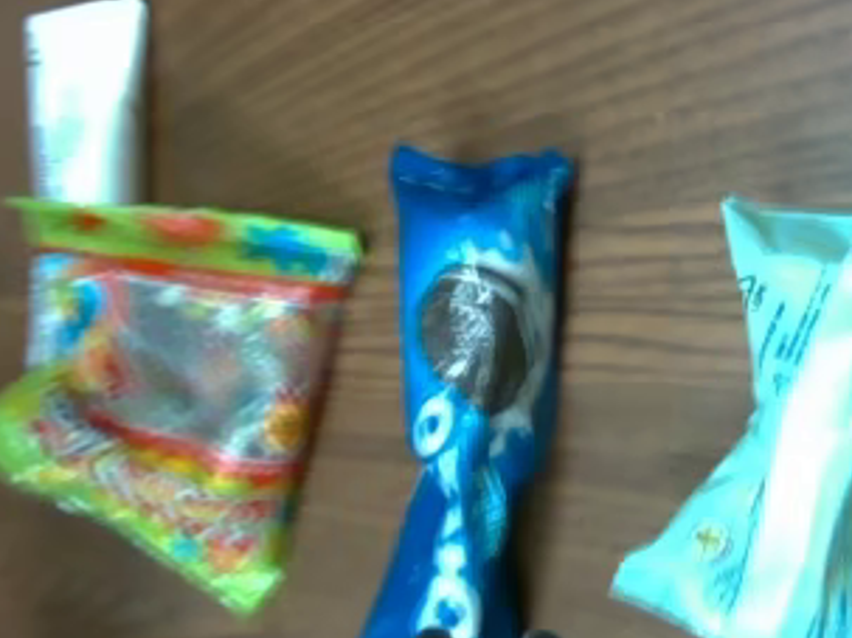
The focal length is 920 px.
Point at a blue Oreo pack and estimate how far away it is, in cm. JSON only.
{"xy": [473, 209], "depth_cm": 27.8}
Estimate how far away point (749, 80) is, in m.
0.255
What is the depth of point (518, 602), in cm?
32.5
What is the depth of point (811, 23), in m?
0.243
